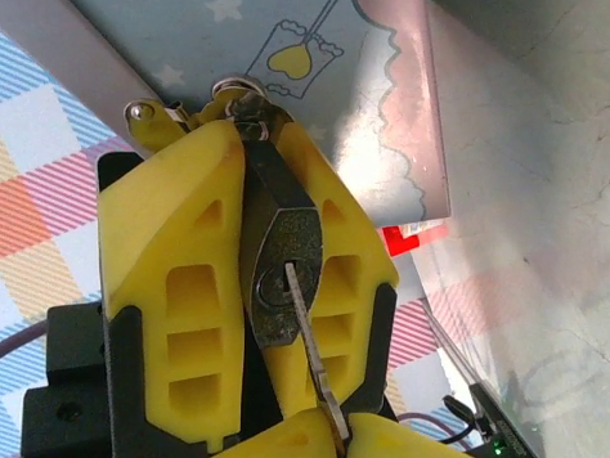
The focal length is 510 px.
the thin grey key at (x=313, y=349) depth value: 93 mm
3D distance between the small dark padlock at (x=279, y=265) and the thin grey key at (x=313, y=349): 17 mm
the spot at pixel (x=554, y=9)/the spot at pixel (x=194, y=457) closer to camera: The spot at pixel (x=194, y=457)
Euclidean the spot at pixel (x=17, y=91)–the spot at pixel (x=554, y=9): 672 mm
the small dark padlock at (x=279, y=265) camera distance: 95 mm
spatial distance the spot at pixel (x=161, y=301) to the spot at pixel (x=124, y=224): 18 mm
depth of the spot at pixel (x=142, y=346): 93 mm
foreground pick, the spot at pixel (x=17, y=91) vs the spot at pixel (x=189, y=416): The spot at pixel (x=189, y=416)
